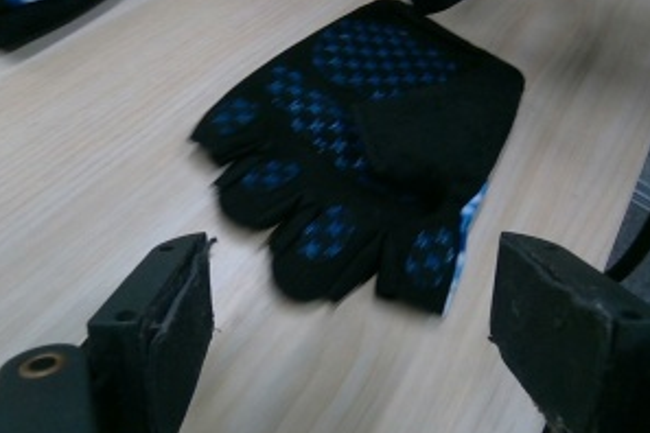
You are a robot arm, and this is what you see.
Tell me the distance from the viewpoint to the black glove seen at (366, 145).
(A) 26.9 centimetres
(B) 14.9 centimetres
(B)
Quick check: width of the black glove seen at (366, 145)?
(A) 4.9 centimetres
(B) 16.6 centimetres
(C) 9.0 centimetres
(C)
